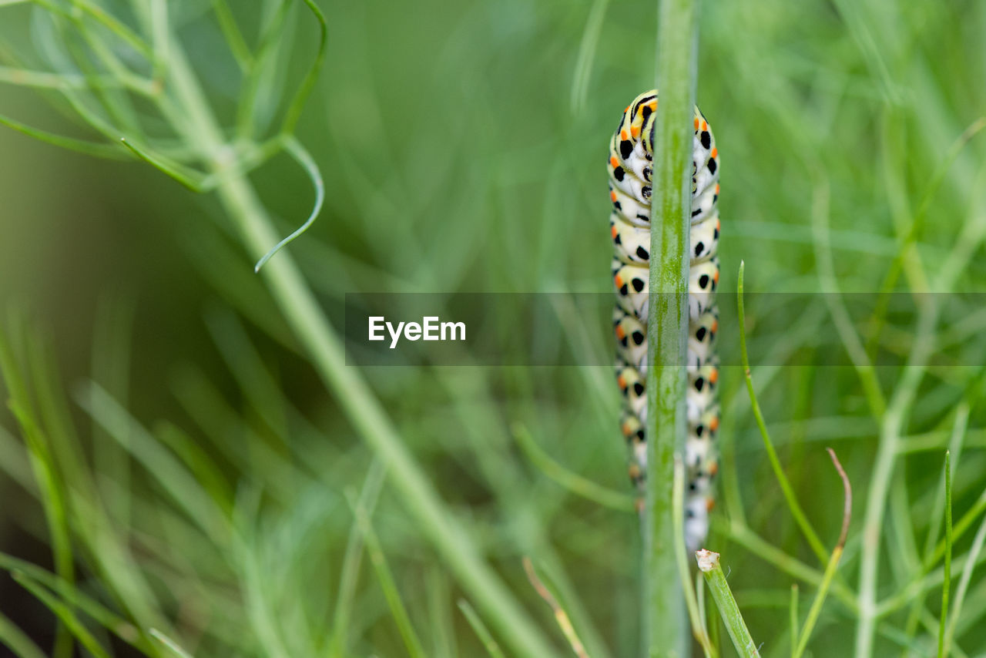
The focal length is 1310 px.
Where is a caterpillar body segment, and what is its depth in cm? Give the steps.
Pixel: (635, 300)
Endpoints: (651, 91), (690, 548)
Apparent size = √((690 − 651)² + (548 − 91)²) = 459 px
Actual size ≈ 3.8 cm
Distance from the camera = focal length × actual size ÷ apparent size = 1310 × 3.8 ÷ 459 = 10.8 cm
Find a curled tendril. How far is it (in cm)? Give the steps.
Pixel: (319, 194)
Endpoints: (259, 270), (310, 155)
Apparent size = √((310 − 259)² + (270 − 155)²) = 126 px
Actual size ≈ 1.2 cm
Distance from the camera = focal length × actual size ÷ apparent size = 1310 × 1.2 ÷ 126 = 12.5 cm
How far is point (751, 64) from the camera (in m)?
0.16
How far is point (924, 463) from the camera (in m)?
0.17
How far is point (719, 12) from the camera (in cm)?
17.0
